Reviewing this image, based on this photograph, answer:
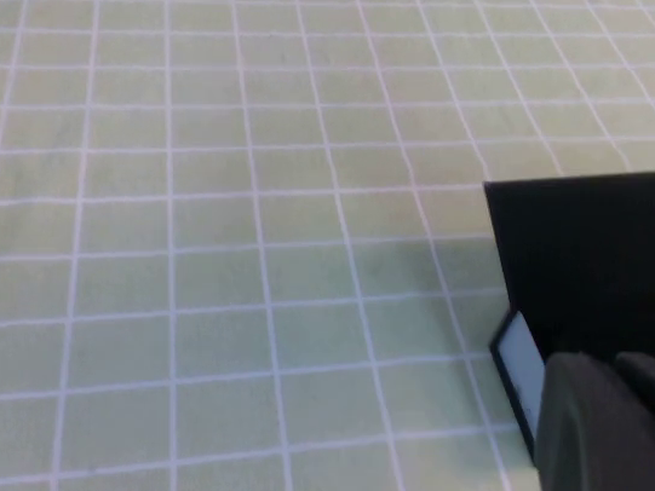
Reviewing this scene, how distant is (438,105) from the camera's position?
491 millimetres

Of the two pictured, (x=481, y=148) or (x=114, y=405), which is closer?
(x=114, y=405)

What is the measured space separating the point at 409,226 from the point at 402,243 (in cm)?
1.4

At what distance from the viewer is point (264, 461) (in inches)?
12.58

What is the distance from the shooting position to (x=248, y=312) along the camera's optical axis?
369 mm

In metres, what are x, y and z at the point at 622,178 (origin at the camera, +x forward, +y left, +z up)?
(0.362, -0.145, 0.033)

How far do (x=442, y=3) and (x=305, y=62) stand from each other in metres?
0.137

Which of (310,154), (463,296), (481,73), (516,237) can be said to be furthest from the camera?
(481,73)

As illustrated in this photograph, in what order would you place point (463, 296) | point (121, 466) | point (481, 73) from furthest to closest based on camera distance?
1. point (481, 73)
2. point (463, 296)
3. point (121, 466)

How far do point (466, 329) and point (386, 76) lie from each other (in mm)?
209

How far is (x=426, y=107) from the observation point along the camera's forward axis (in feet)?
1.605

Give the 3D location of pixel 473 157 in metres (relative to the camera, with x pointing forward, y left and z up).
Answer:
(0.462, -0.092, 0.055)

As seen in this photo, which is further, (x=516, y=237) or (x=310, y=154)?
(x=310, y=154)

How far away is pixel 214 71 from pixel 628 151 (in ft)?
0.907

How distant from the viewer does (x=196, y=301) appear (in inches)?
14.57

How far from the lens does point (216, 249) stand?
393 mm

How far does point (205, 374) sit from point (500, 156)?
0.236 metres

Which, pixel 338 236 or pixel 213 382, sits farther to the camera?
pixel 338 236

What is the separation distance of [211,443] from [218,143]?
196 millimetres

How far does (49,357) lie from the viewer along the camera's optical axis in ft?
1.122

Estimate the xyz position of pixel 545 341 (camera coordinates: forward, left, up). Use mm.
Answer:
(325, -96, -43)

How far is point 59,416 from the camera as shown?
1.062 feet

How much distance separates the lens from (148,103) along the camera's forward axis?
18.31 inches
